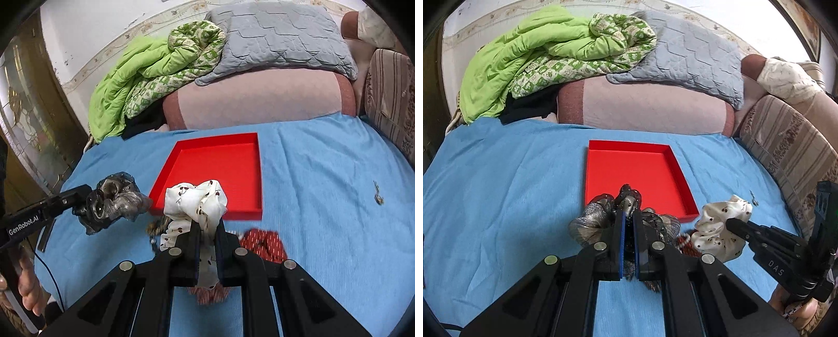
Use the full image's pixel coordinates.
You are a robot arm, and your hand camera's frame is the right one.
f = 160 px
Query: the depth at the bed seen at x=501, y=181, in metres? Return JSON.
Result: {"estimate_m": 0.292}
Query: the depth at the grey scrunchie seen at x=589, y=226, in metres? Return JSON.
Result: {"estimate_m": 0.125}
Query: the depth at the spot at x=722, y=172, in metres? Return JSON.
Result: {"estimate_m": 0.474}
